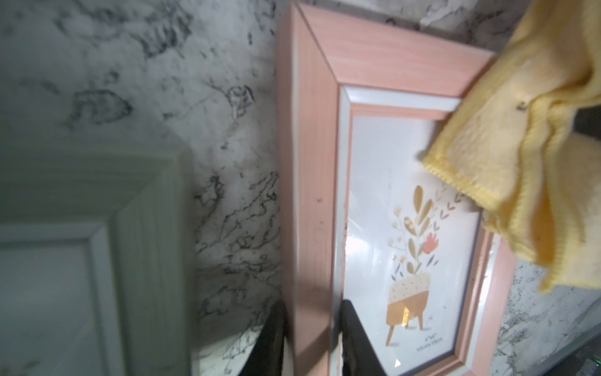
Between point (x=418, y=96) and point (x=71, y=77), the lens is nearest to point (x=71, y=77).
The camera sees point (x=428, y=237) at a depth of 10 centimeters.
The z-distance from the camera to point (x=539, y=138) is 8 centimeters.
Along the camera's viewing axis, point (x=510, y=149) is 8 centimeters out.
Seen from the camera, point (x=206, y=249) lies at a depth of 8 centimeters.
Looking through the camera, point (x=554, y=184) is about 8 centimeters away.
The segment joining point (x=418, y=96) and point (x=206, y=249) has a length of 9 centimeters.
